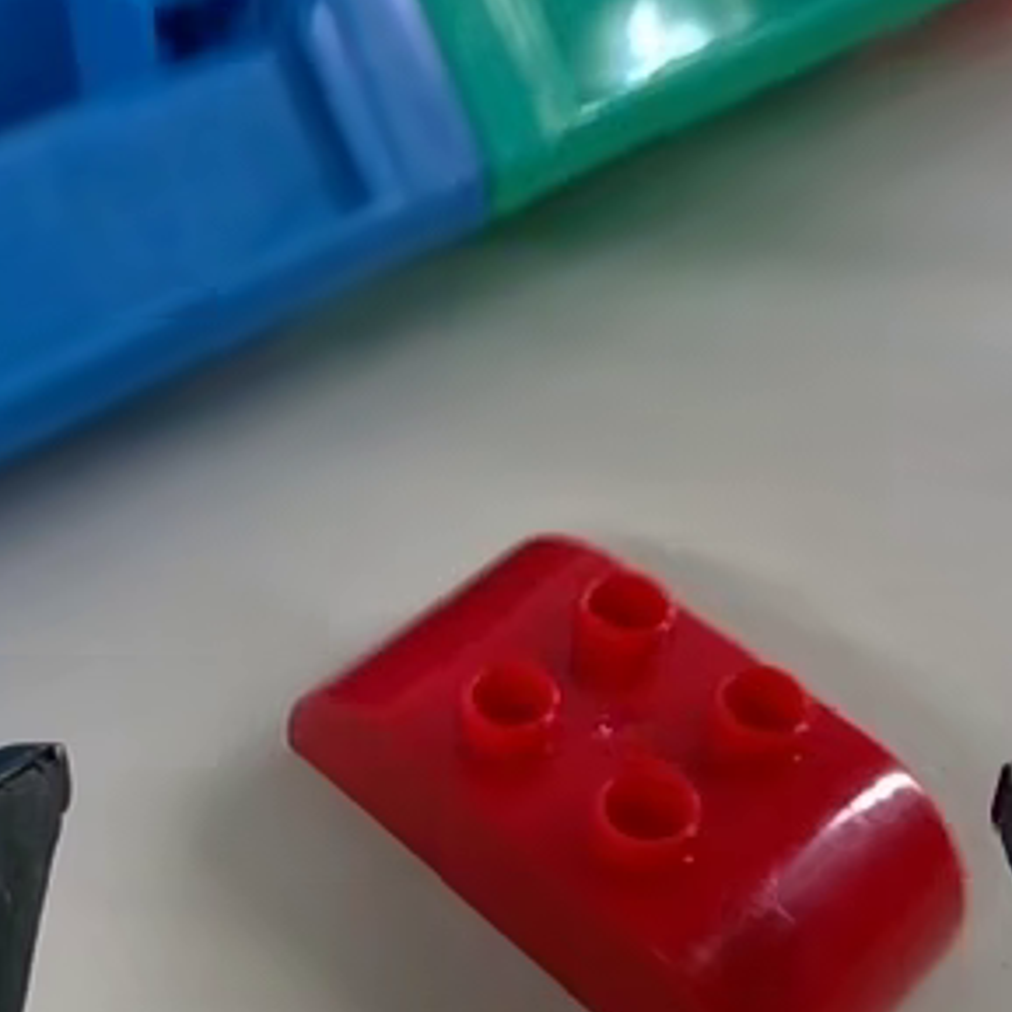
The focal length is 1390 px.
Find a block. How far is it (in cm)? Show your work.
Position in the image: (663, 817)
Endpoints: (519, 943), (768, 663)
Span in pixels = √((768 − 519)² + (943 − 663)²) = 375 px
Real span ≈ 3.5 cm
Depth = focal length × real span / span in pixels = 1390 × 3.5 / 375 = 13.0 cm
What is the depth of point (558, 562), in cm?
14.3
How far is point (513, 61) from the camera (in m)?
0.167
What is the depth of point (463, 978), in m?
0.131
